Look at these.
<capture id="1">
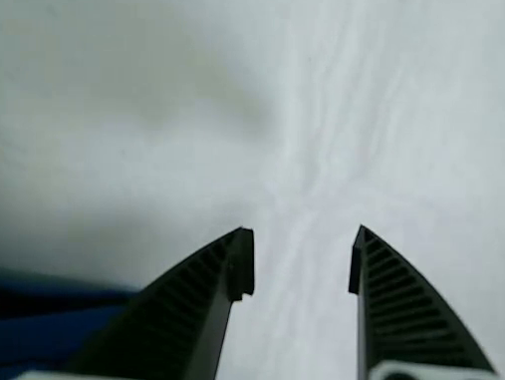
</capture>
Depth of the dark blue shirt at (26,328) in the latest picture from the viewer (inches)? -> 6.6
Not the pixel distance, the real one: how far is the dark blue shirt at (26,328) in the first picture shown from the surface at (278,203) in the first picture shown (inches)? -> 4.0
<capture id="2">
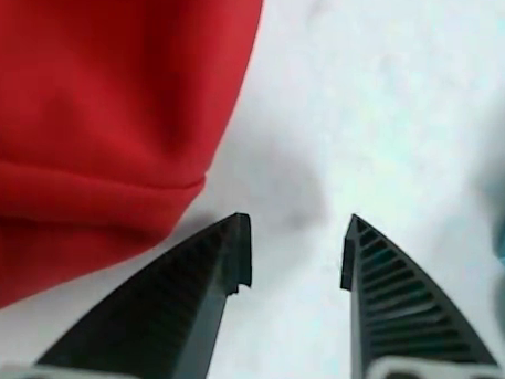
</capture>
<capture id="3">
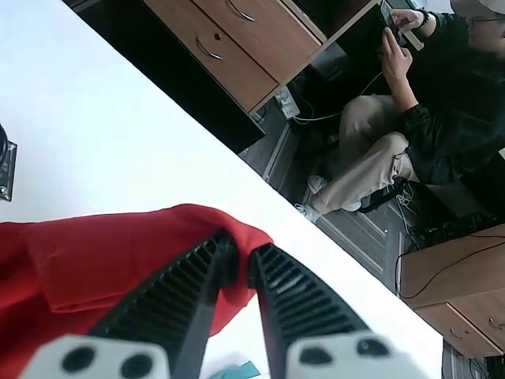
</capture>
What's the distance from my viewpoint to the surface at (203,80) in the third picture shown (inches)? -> 40.1
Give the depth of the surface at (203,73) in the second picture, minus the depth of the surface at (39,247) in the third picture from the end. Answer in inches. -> -2.5
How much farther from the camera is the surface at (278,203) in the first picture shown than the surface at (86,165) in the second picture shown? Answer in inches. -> 2.1
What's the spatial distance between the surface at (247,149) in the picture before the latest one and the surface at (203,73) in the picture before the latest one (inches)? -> 0.8
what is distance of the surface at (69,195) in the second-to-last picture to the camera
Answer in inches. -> 4.5
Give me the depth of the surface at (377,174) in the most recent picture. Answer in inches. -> 49.8
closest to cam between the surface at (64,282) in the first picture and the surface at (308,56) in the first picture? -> surface at (308,56) in the first picture
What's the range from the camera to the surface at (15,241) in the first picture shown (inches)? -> 7.0
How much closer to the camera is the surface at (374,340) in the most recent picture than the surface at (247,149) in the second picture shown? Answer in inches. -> 1.7
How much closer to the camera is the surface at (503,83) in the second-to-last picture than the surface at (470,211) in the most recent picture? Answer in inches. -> 76.2
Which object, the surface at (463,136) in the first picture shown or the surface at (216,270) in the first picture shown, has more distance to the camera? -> surface at (463,136) in the first picture shown
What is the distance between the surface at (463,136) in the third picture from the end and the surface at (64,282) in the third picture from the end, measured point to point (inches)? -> 6.3
